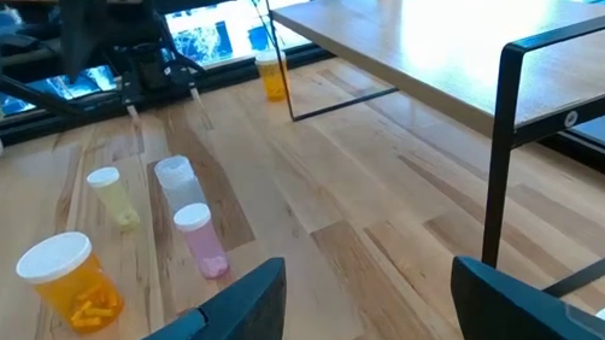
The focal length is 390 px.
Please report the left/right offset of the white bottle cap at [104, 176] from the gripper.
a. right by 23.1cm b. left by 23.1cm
b. left by 23.1cm
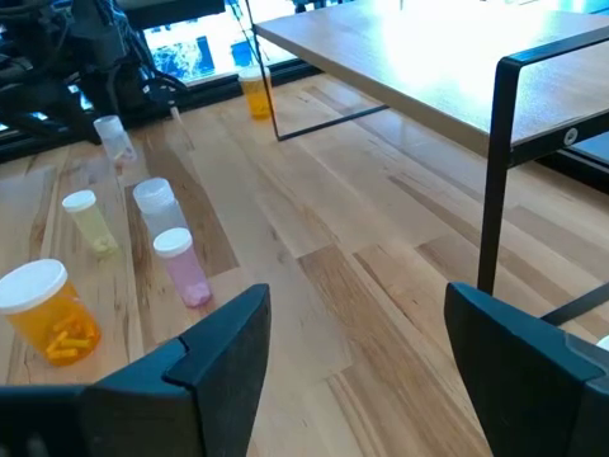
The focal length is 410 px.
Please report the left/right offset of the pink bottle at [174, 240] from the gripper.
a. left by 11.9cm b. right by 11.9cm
a. left by 11.9cm
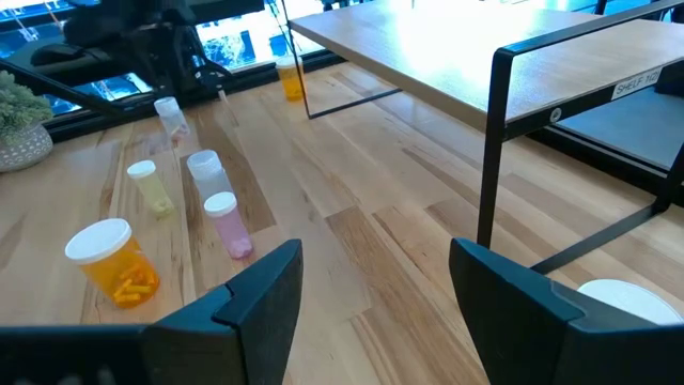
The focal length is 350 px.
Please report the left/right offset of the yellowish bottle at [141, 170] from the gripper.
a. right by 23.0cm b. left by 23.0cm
b. left by 23.0cm
